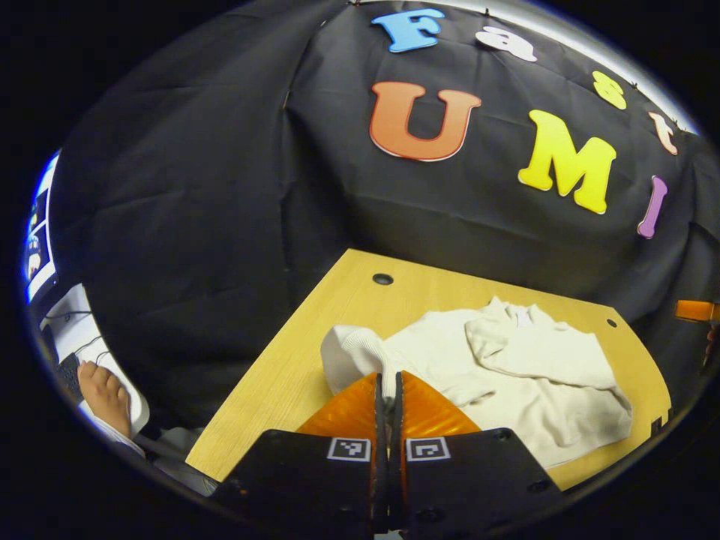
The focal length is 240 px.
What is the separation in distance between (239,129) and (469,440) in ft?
2.45

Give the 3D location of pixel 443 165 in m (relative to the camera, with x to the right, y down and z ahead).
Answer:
(0.221, -0.332, 0.576)

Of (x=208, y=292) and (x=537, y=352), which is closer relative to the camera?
(x=537, y=352)

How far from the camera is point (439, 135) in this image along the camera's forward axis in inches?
21.43

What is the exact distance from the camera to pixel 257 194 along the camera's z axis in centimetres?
62.0

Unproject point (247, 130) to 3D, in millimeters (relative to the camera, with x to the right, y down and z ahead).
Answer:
(-324, -428, 497)

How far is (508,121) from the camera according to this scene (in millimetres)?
457

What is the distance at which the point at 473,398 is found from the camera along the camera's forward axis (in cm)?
24.5

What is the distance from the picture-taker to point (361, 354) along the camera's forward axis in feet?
0.50

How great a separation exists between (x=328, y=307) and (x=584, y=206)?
807 mm

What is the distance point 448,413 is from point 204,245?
2.270ft

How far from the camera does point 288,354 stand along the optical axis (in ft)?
1.09

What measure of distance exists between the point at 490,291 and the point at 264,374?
0.57 m

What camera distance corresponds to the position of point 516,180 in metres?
0.53

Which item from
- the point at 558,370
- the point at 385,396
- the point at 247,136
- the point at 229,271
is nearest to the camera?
the point at 385,396

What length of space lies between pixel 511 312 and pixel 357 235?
0.51 metres

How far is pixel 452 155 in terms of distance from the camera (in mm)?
557

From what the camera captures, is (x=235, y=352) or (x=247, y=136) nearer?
(x=247, y=136)

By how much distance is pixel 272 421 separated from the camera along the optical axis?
0.22 meters

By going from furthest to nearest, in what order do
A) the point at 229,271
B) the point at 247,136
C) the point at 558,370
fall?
1. the point at 229,271
2. the point at 247,136
3. the point at 558,370

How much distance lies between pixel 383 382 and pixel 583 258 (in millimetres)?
832

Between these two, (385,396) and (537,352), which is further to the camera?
(537,352)

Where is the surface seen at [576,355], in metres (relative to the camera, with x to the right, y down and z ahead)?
(0.416, 0.194, 0.295)
